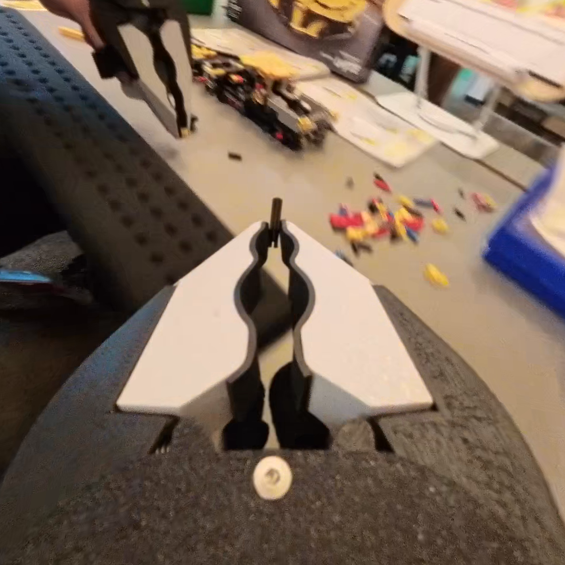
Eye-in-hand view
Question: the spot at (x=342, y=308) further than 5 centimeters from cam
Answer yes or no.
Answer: Yes

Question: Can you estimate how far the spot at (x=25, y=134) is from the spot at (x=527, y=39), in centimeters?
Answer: 63.7 centimeters

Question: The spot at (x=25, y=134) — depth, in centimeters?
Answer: 27.3 centimeters

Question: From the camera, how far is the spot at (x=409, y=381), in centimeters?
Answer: 7.0 centimeters

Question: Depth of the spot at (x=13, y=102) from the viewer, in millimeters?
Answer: 294 millimeters

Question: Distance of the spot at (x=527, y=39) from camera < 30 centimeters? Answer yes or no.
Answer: No

